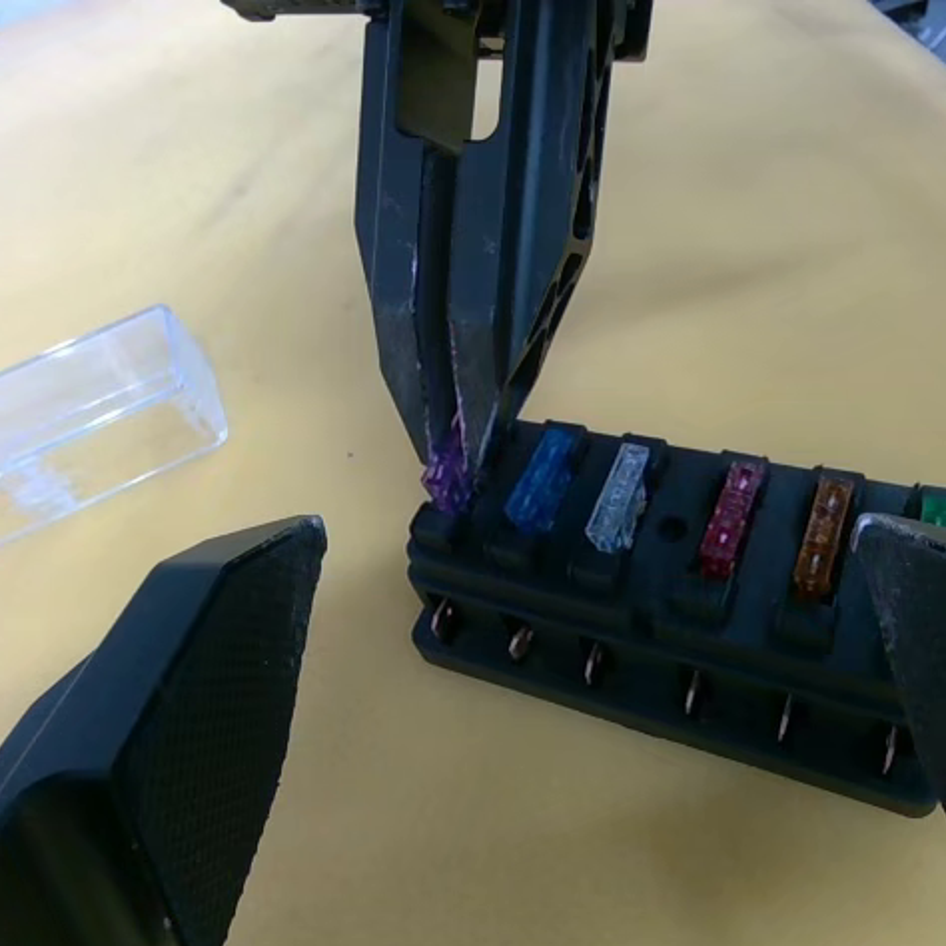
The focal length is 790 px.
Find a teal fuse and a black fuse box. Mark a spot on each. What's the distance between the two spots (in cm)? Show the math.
Teal fuse: at (535, 499), depth: about 13.6 cm
Black fuse box: at (757, 673), depth: about 12.2 cm
Gap in the image plane: about 4.3 cm
Depth gap = 13.6 - 12.2 = 1.4 cm
Distance = sqrt(gap in the image plane^2 + depth gap^2) = sqrt(4.3^2 + 1.4^2) = 4.5 cm
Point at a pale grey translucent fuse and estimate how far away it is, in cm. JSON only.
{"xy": [623, 497], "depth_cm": 13.4}
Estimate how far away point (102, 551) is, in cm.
18.7
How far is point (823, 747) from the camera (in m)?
0.123
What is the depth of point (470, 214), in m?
0.113
